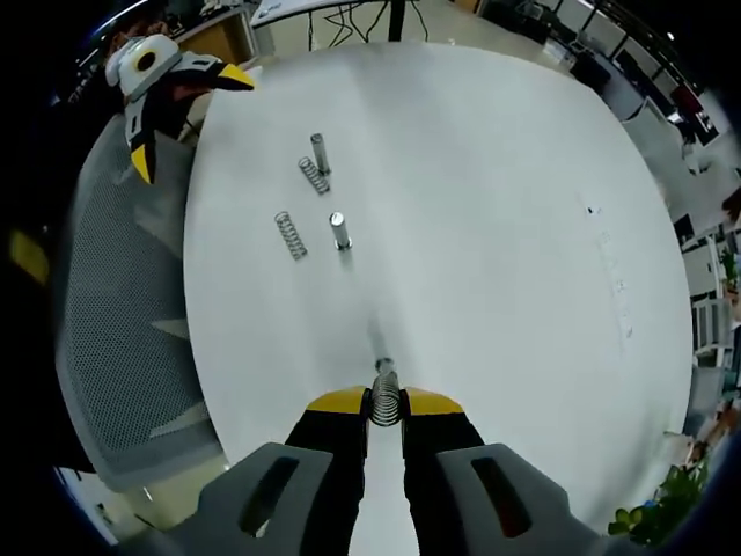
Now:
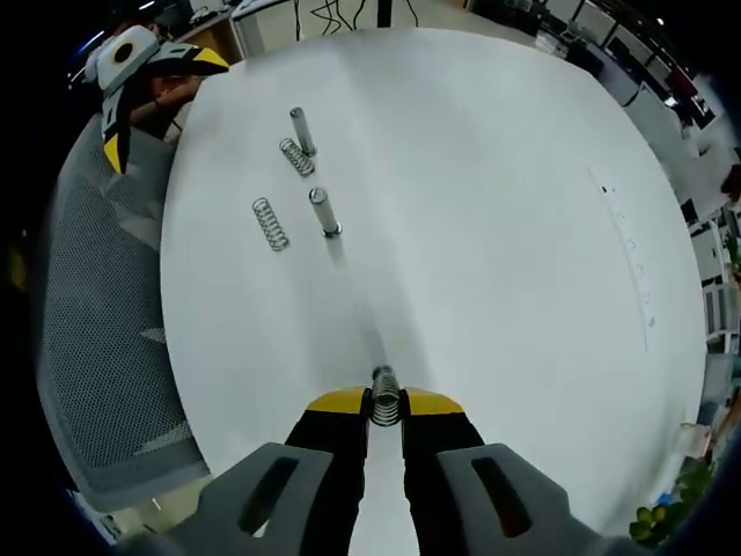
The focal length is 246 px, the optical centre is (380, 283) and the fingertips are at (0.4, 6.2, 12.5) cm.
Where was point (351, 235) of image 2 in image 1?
[360, 248]
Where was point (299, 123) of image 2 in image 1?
[318, 147]
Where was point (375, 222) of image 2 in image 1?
[381, 238]
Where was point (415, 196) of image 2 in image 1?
[416, 215]
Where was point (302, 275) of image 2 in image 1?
[318, 281]
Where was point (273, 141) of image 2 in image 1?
[290, 158]
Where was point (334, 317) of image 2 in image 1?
[344, 320]
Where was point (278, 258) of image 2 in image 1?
[296, 266]
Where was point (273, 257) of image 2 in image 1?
[292, 264]
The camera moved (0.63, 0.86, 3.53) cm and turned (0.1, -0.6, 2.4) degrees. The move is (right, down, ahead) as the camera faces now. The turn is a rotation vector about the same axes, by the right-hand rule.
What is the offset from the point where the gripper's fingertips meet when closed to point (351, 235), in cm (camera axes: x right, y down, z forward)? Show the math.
In image 1: (360, 248)
Lens distortion: too large to triangulate
Estimated depth ≈ 20.1 cm
Right of the camera = (x − centre x) × depth ÷ focal length = (351 − 380) × 20.1 ÷ 246 = -2.4 cm
Down from the camera = (y − centre y) × depth ÷ focal length = (235 − 283) × 20.1 ÷ 246 = -3.9 cm
From the fingertips = (right, down, depth) − fingertips = (-2.4, -3.9, 20.1) − (0.4, 6.2, 12.5) = (-2.8, -10.1, 7.6) cm
Between the fingers? no
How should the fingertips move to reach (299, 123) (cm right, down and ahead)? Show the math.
In image 1: (318, 147)
Lens distortion: too large to triangulate
Estimated depth ≈ 17.1 cm
Right of the camera ≈ -7.0 cm
Down from the camera ≈ -13.8 cm
From the fingertips = (right, down, depth) − fingertips = (-7.0, -13.8, 17.1) − (0.4, 6.2, 12.5) = (-7.4, -20.0, 4.6) cm
Between the fingers? no
